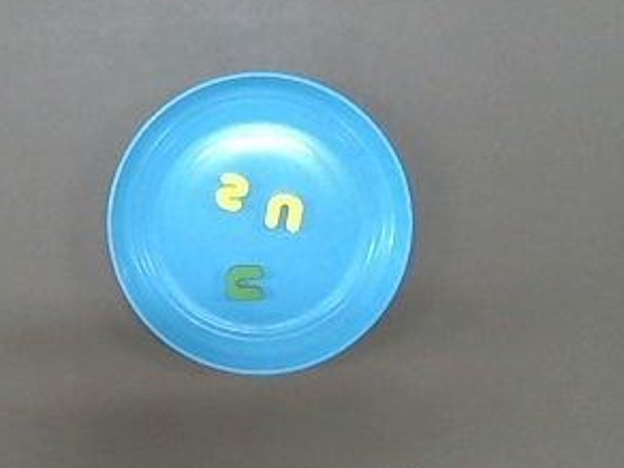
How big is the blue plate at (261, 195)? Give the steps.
Actual size: about 19.7 cm
Edges: (107, 223), (411, 223)
Apparent size = 411 - 107 = 304 px
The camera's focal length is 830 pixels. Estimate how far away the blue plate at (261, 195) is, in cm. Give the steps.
Distance from the camera = focal length * actual size / apparent size = 830 * 19.7 / 304 = 53.8 cm
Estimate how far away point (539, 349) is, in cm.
56.2
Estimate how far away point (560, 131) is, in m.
0.554
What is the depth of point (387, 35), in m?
0.554
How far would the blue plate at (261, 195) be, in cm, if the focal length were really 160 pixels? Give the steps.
Distance from the camera = focal length * actual size / apparent size = 160 * 19.7 / 304 = 10.4 cm
